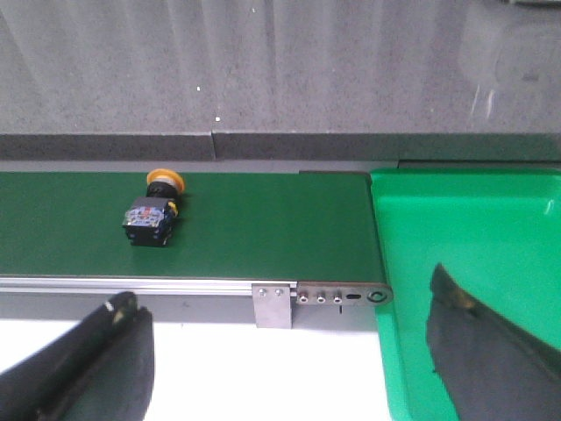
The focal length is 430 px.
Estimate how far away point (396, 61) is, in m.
0.634
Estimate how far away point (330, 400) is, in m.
0.363
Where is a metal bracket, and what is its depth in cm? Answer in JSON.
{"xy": [272, 297], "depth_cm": 38.1}
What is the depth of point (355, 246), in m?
0.396
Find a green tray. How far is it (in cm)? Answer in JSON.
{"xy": [487, 224], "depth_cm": 50.8}
